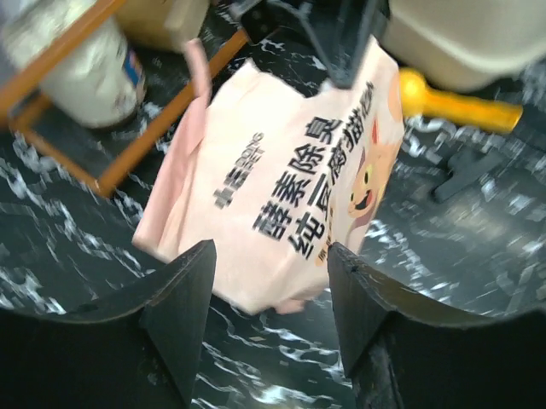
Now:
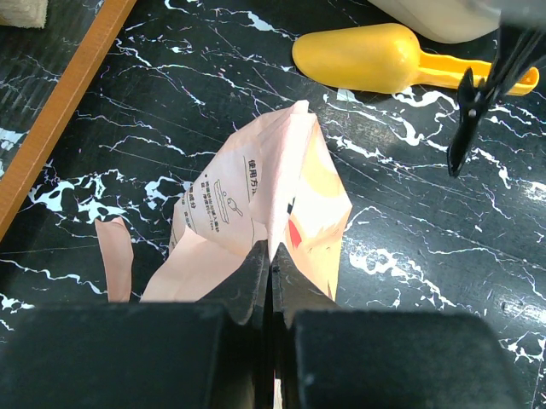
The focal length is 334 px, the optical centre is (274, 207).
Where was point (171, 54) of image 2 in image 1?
hidden
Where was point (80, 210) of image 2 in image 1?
hidden
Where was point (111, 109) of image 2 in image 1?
hidden
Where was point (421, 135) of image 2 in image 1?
[421, 151]
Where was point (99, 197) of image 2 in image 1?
hidden
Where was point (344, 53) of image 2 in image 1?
hidden
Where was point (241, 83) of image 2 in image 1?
hidden
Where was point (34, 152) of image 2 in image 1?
[166, 116]
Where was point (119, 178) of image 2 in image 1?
hidden
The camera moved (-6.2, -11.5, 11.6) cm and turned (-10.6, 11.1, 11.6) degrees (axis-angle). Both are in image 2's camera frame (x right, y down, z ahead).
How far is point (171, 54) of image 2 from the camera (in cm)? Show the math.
In image 1: hidden, so can't triangulate
Depth by eye ~ 31.1 cm
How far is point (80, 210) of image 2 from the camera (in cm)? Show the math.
In image 1: hidden, so can't triangulate
Depth by eye ~ 28.3 cm
